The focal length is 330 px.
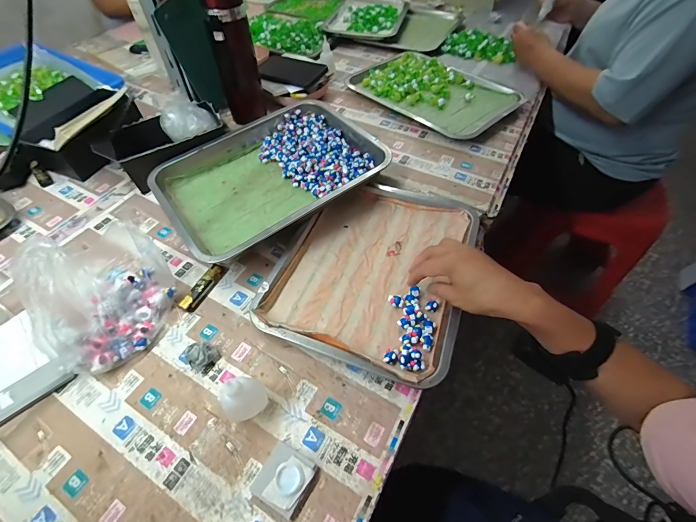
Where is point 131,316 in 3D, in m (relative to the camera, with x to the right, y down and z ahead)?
(-0.277, 0.071, 0.423)

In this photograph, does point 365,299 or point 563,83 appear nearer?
point 365,299

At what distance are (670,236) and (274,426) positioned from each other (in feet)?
5.22

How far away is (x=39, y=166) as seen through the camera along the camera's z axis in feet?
2.04

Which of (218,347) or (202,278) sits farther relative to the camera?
(202,278)

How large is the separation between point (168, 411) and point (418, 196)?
46.1 cm

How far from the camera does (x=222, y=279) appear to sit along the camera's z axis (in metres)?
0.48

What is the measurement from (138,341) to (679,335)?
146.8 centimetres

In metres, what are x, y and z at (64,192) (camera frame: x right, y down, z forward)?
(-0.506, -0.122, 0.591)

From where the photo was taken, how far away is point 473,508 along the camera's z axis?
0.39m

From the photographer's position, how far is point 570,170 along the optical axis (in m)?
0.80

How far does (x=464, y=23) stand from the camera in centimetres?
92.9

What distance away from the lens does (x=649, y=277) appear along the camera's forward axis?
1.15 metres

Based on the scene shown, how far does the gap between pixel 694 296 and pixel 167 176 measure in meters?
1.51

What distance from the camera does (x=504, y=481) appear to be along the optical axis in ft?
2.90

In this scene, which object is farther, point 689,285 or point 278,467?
point 689,285

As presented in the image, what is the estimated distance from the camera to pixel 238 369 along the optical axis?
1.326 feet

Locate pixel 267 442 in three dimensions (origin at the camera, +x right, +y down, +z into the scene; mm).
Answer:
(-86, 195, 355)

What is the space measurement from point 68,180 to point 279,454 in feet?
2.04

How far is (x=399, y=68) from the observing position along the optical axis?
766 mm

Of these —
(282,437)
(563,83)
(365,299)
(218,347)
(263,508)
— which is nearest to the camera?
(263,508)

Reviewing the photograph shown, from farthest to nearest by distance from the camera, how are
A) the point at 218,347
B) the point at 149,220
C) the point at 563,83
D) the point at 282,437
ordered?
the point at 563,83
the point at 149,220
the point at 218,347
the point at 282,437

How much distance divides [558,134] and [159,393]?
90.5 centimetres
